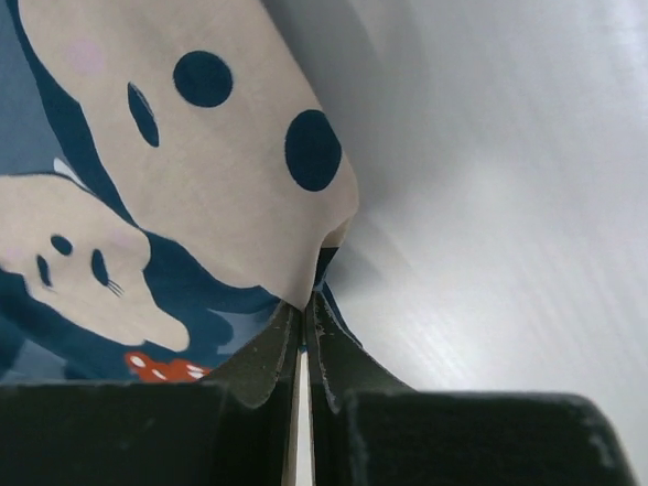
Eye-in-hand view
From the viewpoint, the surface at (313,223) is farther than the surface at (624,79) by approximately 3.4cm.
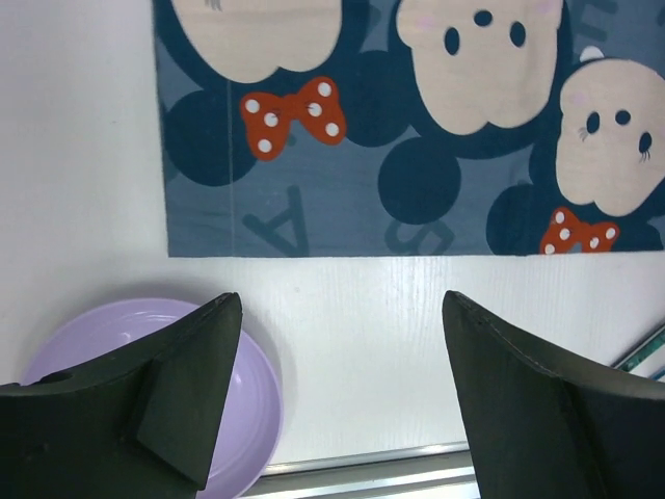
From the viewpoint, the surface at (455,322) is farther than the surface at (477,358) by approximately 2.1cm.
